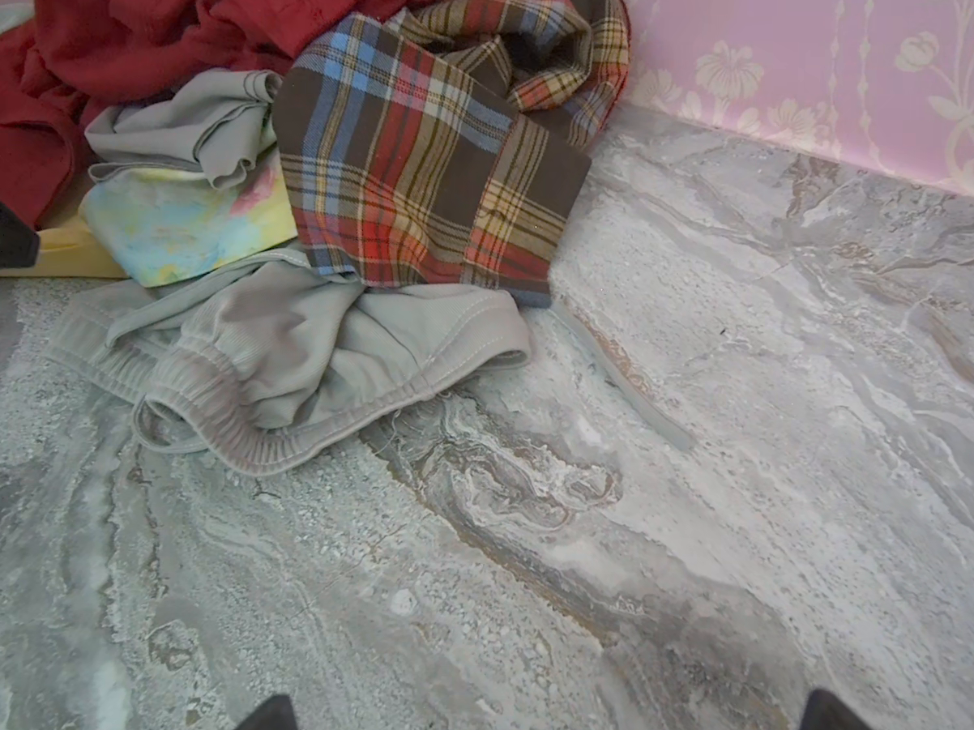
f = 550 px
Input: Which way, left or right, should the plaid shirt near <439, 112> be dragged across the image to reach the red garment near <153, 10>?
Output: Left
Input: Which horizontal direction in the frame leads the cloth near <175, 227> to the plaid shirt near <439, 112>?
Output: Right
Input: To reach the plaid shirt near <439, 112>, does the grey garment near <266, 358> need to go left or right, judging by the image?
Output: Right
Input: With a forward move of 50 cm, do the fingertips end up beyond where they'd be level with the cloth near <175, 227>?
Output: Yes
